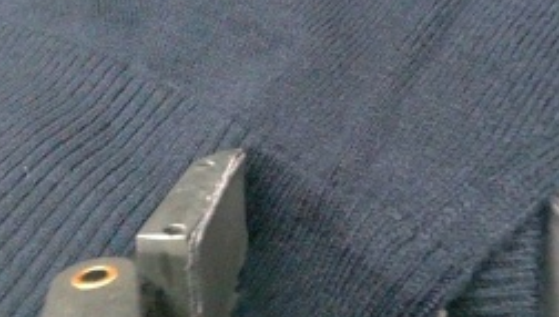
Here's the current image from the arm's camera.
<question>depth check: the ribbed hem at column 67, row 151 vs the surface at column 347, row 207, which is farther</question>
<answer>the ribbed hem at column 67, row 151</answer>
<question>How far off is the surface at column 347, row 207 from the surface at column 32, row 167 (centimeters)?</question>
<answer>7.6 centimeters</answer>
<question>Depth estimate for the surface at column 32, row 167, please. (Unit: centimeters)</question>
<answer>11.8 centimeters</answer>
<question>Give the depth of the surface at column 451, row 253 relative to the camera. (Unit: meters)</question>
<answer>0.077 meters</answer>
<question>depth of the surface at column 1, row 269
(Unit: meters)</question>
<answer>0.106 meters</answer>
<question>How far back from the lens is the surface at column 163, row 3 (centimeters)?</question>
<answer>13.9 centimeters</answer>
